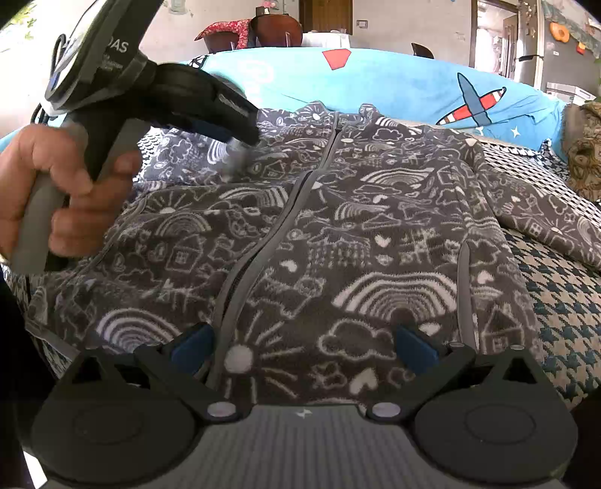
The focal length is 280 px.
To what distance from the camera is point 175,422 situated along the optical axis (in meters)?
0.048

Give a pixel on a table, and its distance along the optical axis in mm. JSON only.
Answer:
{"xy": [278, 29], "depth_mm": 1170}

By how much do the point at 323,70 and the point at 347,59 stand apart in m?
0.056

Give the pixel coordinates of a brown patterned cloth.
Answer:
(586, 158)

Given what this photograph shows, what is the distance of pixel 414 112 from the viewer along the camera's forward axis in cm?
47.7

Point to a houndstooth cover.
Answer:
(564, 308)

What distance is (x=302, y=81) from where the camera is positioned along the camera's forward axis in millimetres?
491

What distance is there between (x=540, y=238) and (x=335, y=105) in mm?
453

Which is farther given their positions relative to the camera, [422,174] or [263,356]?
[422,174]

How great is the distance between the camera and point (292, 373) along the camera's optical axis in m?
0.128

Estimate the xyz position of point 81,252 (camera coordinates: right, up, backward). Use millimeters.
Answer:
(-140, 5, -136)

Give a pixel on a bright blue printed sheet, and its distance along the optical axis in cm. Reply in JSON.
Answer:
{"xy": [394, 82], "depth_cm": 46.2}

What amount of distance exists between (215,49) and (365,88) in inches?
63.93

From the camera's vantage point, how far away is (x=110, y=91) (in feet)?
0.323

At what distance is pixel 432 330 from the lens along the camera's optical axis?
0.139 m

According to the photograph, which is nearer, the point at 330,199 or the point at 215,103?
the point at 215,103

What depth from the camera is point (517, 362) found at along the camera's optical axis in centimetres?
6.5

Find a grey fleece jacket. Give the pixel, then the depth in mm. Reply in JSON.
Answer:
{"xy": [338, 233], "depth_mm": 190}

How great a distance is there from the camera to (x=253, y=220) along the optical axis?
8.58 inches

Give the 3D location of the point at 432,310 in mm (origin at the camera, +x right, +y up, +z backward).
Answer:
(74, -28, -146)

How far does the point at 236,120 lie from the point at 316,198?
0.107 metres

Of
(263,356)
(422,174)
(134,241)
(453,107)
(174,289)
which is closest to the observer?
(263,356)
